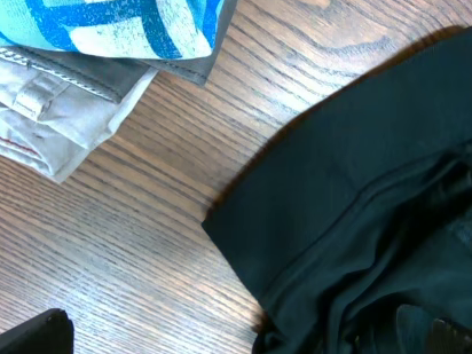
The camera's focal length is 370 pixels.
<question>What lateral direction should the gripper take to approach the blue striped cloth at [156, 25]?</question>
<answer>Left</answer>
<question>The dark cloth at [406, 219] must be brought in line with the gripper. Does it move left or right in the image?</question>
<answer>Left</answer>
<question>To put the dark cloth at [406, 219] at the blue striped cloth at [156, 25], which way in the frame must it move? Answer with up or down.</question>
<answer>Up</answer>
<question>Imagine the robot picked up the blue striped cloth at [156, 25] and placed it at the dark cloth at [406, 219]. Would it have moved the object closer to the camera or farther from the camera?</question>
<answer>Farther</answer>
